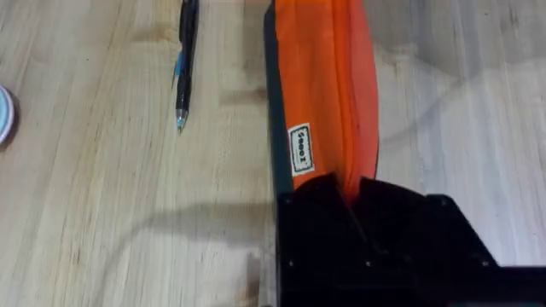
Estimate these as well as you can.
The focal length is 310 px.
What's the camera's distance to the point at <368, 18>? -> 31.5 centimetres
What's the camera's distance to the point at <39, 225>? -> 25.4 centimetres
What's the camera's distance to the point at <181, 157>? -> 27.2 centimetres
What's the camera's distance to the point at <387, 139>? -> 28.2 centimetres
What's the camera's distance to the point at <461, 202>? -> 26.9 centimetres
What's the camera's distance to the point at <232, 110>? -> 28.5 centimetres
